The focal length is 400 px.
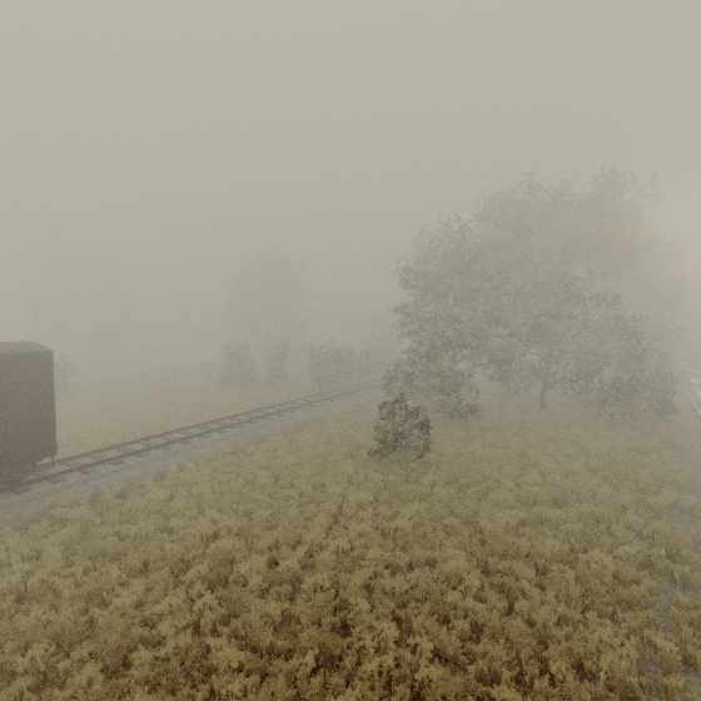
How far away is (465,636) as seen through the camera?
8.34 metres

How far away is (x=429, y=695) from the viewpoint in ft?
22.7

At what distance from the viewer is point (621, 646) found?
7933 mm

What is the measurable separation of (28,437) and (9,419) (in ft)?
2.71

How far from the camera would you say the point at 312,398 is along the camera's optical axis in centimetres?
2968

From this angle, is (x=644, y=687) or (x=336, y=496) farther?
(x=336, y=496)

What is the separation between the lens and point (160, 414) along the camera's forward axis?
2657 cm

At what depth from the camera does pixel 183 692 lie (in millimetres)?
6953

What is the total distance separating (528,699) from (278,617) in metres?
4.95

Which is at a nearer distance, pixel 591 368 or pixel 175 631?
pixel 175 631

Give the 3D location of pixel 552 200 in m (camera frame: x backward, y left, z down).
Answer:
(-24.47, -12.82, -9.44)

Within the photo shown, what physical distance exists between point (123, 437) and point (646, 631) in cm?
2260

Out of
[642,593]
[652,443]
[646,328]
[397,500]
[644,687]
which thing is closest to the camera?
[644,687]

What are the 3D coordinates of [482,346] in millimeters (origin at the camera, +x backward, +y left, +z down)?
(-21307, -7191, -234)

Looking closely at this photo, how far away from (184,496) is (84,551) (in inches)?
137

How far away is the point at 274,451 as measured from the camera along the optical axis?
19958 millimetres

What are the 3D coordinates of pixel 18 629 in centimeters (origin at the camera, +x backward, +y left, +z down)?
(-847, 659, 555)

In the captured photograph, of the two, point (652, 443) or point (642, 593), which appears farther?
point (652, 443)

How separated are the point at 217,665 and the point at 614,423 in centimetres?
2379

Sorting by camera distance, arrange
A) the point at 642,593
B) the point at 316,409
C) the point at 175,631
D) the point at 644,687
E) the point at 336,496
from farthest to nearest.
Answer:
the point at 316,409 → the point at 336,496 → the point at 642,593 → the point at 175,631 → the point at 644,687

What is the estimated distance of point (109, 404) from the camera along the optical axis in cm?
2976

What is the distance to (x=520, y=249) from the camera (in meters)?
22.1
